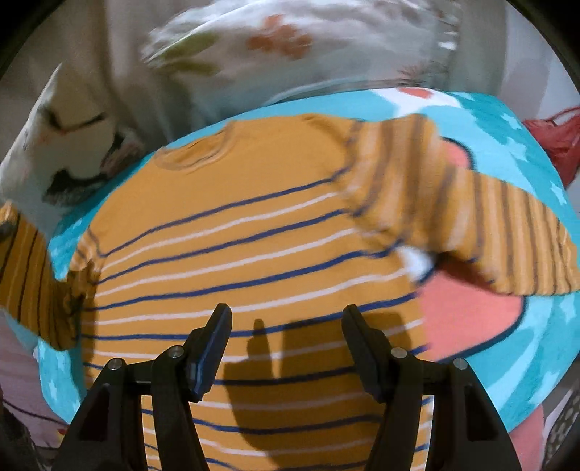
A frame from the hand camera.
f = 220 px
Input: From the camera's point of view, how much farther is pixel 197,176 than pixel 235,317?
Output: 3.0 inches
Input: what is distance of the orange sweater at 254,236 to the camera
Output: 7.8 inches
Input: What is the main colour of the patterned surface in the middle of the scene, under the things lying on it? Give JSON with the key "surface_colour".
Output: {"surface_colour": "teal"}
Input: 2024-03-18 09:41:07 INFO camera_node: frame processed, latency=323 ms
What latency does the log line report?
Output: The log line reports a latency of 323 ms.
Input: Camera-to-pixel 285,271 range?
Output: 7.0 inches
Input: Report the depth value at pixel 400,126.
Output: 7.3 inches
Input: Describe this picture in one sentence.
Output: A mustard-yellow top with dark and light stripes is spread out on a patterned teal surface, with a black gripper reaching in from below.
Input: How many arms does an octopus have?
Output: An octopus has eight arms.
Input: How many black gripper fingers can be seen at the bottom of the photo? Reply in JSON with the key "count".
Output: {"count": 2}
